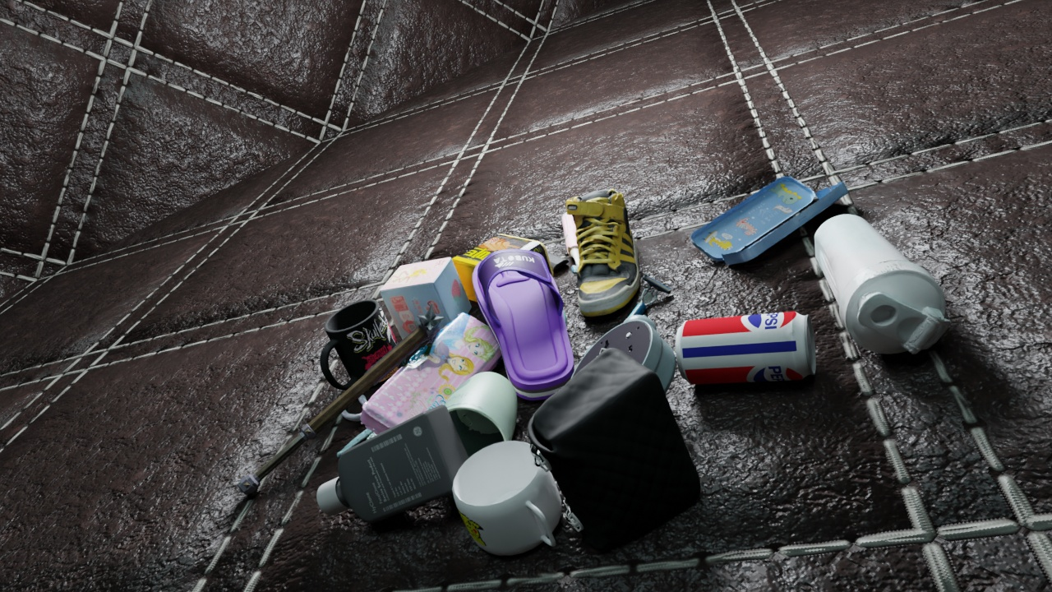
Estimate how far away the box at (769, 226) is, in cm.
105.6
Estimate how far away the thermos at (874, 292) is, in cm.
81.2
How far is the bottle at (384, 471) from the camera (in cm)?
78.5
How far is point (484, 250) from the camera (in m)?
1.131
